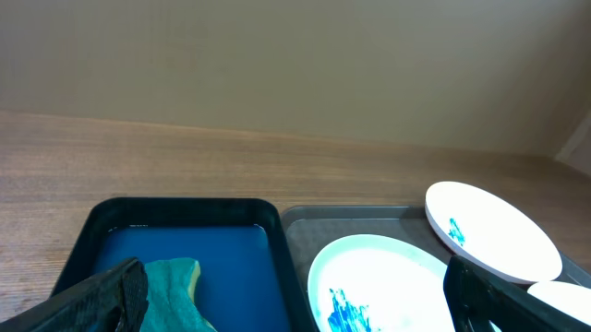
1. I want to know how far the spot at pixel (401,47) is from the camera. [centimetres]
~60.8 centimetres
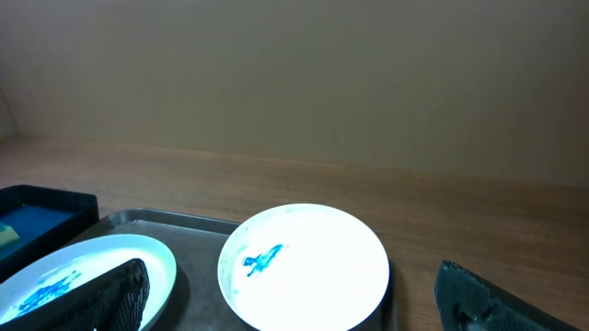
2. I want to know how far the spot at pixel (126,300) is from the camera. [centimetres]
~8.3 centimetres
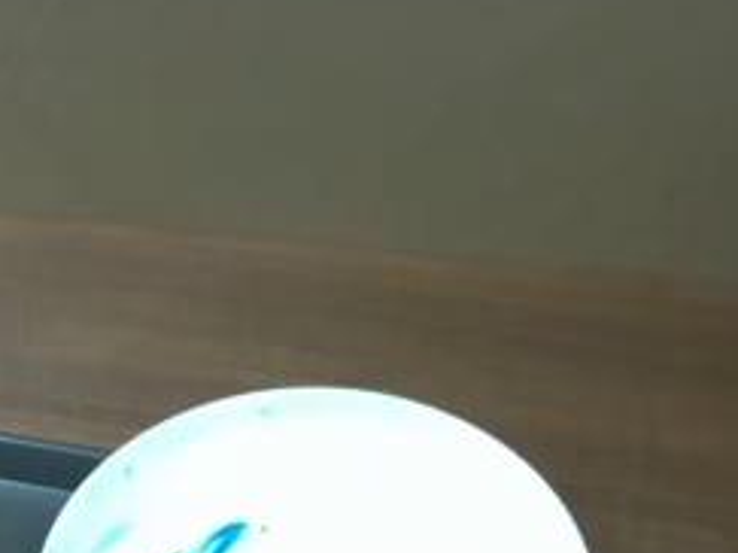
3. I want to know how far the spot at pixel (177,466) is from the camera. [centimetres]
~37.5 centimetres
